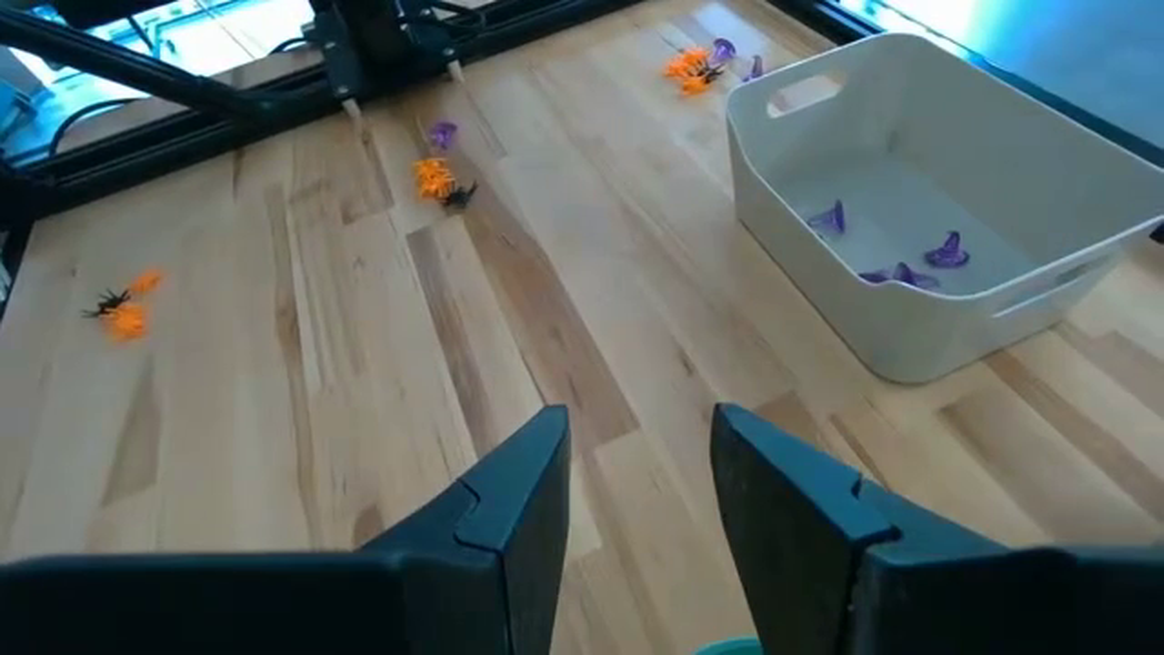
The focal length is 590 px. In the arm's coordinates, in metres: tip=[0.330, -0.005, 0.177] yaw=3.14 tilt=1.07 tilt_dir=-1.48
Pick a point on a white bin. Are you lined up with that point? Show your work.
White bin: pixel (943, 155)
Going straight down, the gripper lands at: (696, 650)
Offset right in the image ≈ 0.190 m
Offset up in the image ≈ 0.270 m
Image right, in the arm's axes = (cos(yaw), sin(yaw)) = (cos(3.14), sin(3.14)) = (-1.000, 0.002)
Image up, in the arm's axes = (-sin(yaw), cos(yaw)) = (-0.002, -1.000)
Move = offset right × image right + offset up × image up = 0.190 × (-1.000, 0.002) + 0.270 × (-0.002, -1.000) = (-0.191, -0.270) m
Goal = tip + move = (0.330, -0.005) + (-0.191, -0.270) = (0.139, -0.275) m
Distance to move = √((-0.191)² + (-0.270)²) = 0.331 m
Lined up (within 0.02 m)? 0.331 ≥ 0.02, so no
